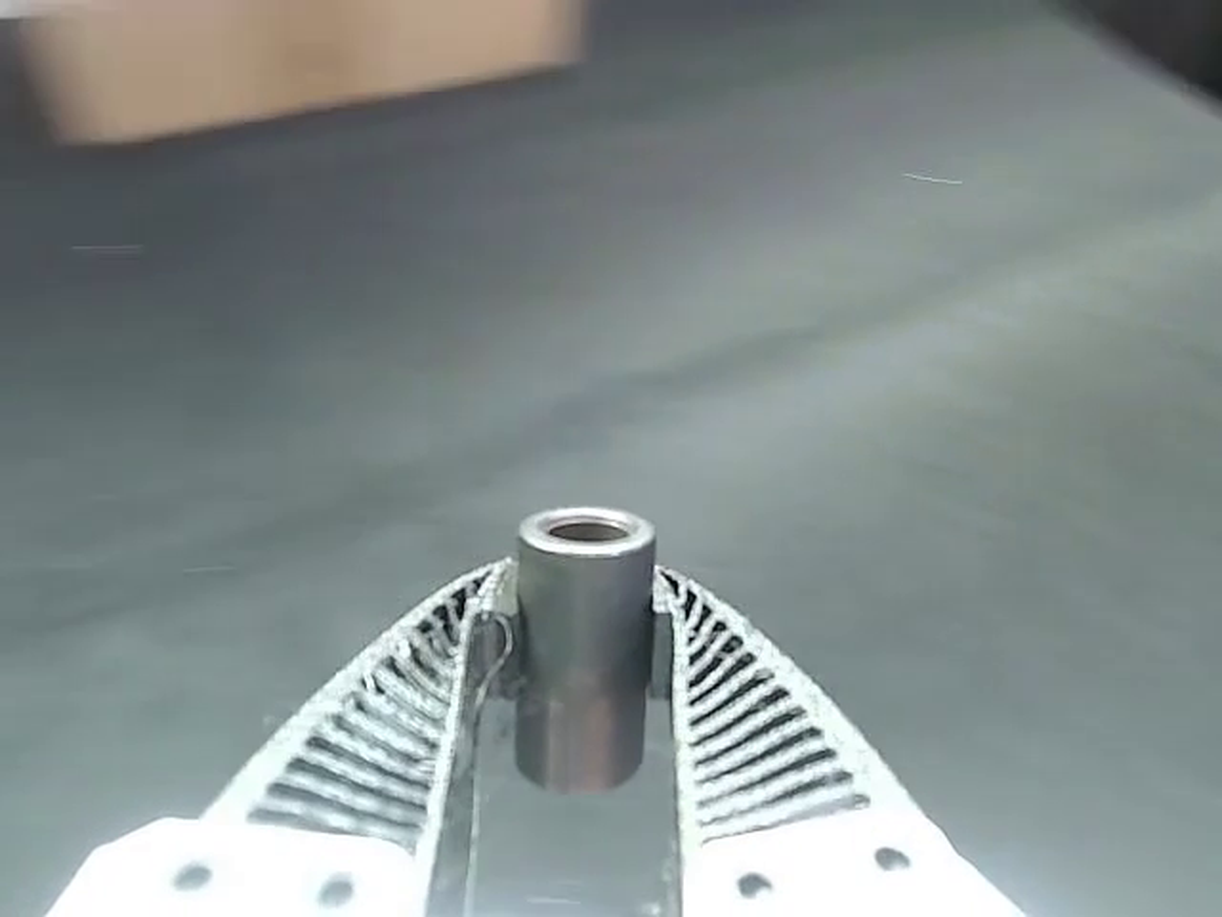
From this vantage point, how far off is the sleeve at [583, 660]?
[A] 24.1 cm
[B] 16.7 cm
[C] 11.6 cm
[C]
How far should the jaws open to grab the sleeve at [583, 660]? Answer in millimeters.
18 mm
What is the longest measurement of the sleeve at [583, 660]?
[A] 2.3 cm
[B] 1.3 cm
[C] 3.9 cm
[C]
